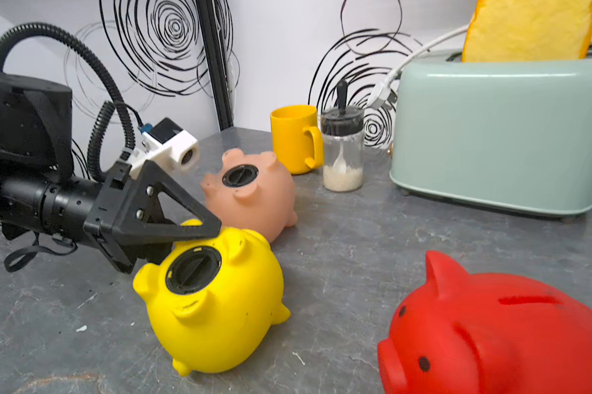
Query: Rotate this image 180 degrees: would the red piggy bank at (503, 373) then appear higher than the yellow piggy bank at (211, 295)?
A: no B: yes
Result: B
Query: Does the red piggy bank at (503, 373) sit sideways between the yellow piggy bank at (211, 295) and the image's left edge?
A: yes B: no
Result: B
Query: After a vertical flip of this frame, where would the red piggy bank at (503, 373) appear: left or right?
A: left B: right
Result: B
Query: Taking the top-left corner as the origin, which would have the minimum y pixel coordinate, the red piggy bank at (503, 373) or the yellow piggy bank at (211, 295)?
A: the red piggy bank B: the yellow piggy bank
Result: B
